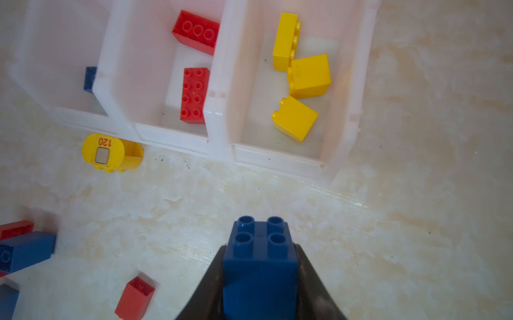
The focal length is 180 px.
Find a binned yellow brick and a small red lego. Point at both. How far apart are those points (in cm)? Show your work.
Binned yellow brick: pixel (294, 118), depth ≈ 19.2 cm
Small red lego: pixel (196, 76), depth ≈ 22.5 cm
Offset in the image plane ≈ 12.9 cm
Depth offset = 22.5 − 19.2 = 3.3 cm
Distance = √(offset in the image plane² + depth offset²) = √(12.9² + 3.3²) = 13.3 cm
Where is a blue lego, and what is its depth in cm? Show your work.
Position in the image: (260, 259)
Opposite edges: (223, 268), (297, 268)
Size in the image = 297 − 223 = 74 px
Actual size ≈ 3.1 cm
Distance from the camera = focal length × actual size ÷ size in the image = 180 × 3.1 ÷ 74 = 7.5 cm
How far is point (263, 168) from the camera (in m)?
0.19
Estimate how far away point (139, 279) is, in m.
0.24
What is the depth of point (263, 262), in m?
0.07
